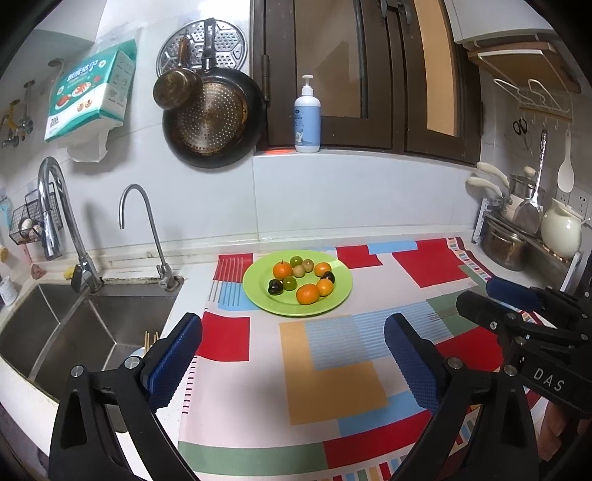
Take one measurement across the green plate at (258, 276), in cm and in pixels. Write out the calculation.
True size ≈ 21.9 cm
Edge pixels: (242, 283), (352, 283)
Apparent size = 352 - 242 = 110 px
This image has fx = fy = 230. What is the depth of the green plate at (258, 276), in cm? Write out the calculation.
Distance from the camera = focal length * true size / apparent size = 230 * 21.9 / 110 = 45.8 cm
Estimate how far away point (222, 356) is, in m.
0.307
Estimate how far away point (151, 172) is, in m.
0.444
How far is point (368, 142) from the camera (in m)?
0.536
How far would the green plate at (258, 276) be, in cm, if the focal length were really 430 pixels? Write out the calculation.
Distance from the camera = focal length * true size / apparent size = 430 * 21.9 / 110 = 85.6 cm
